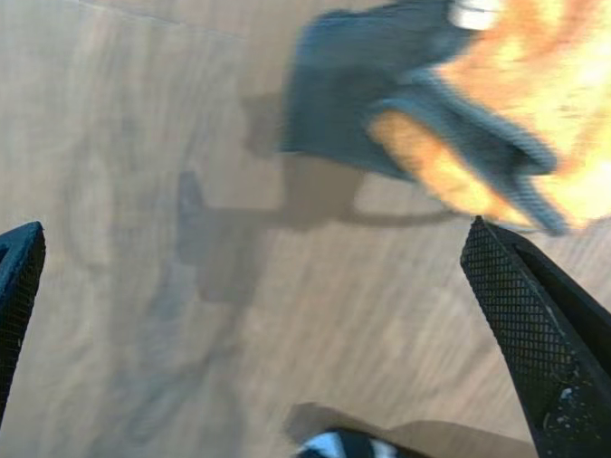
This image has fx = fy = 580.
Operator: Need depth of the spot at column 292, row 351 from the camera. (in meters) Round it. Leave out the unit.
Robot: 0.33
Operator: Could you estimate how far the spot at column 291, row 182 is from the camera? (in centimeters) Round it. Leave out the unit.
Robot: 29
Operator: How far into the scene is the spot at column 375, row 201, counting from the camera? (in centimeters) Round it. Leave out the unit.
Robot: 29
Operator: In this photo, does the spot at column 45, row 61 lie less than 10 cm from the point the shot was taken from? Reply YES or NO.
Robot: NO.
